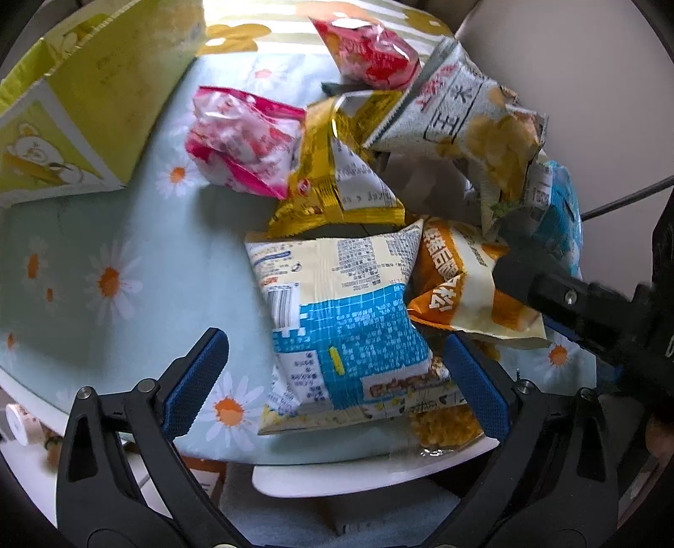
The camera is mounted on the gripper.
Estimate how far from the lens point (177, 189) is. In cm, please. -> around 19.3 cm
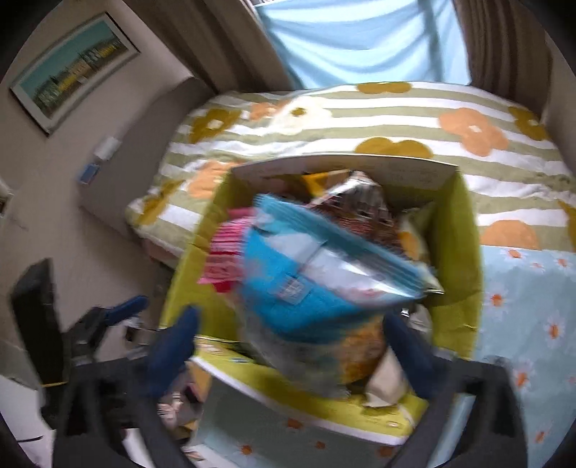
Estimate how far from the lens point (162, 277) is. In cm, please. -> around 109.2 cm
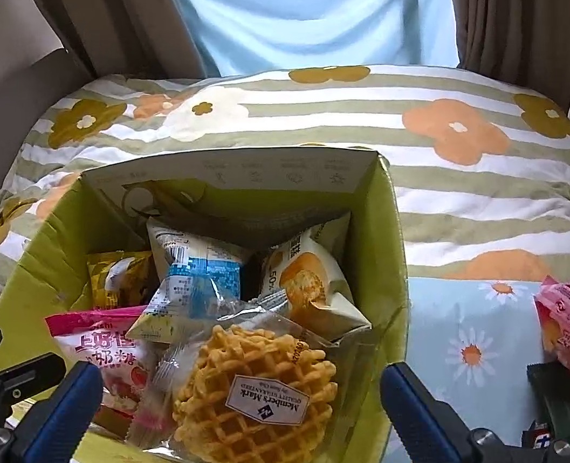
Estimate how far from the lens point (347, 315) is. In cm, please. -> around 20.9 cm
